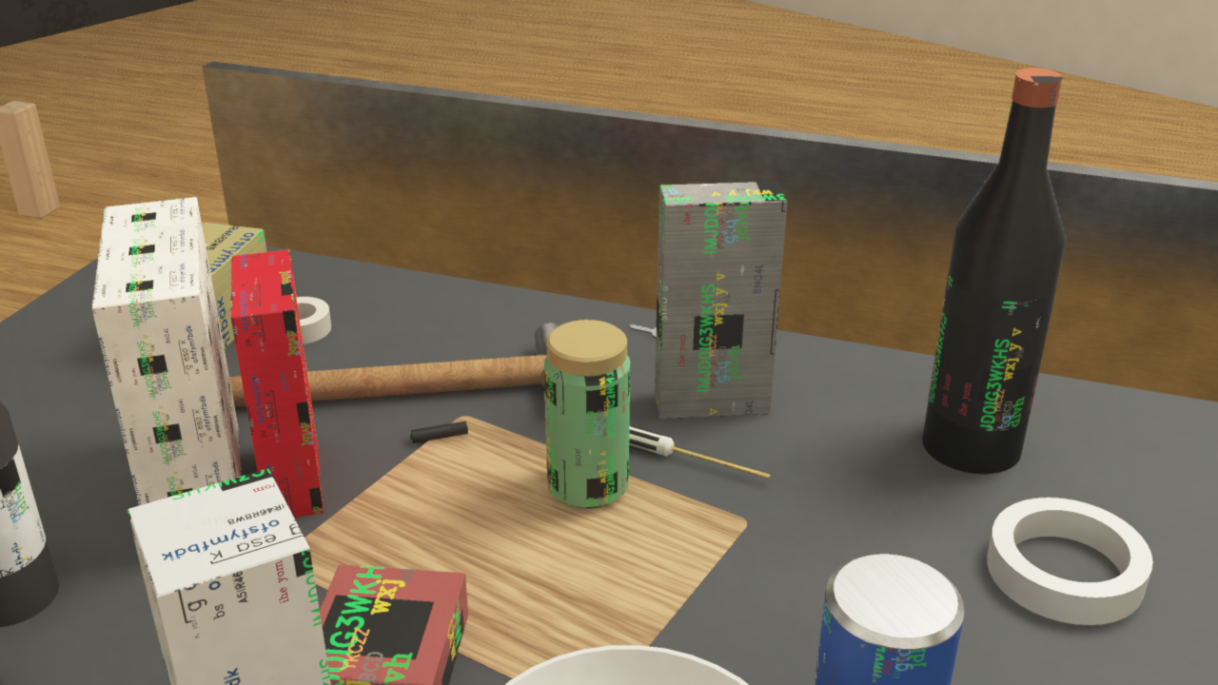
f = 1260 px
the screwdriver located at (668, 446) distance from the bottle located at (999, 295):
269 mm
estimated depth of the jar located at (587, 413):
870 mm
the box located at (165, 349) observed depth:
793 mm
the spot at pixel (230, 383) depth from viewpoint:
1020 mm
